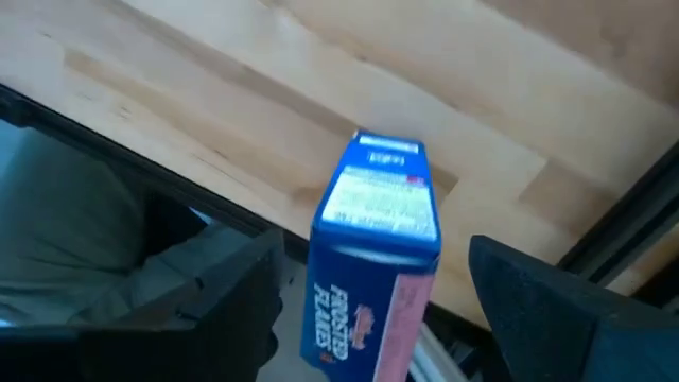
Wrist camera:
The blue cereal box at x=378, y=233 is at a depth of eleven centimetres.
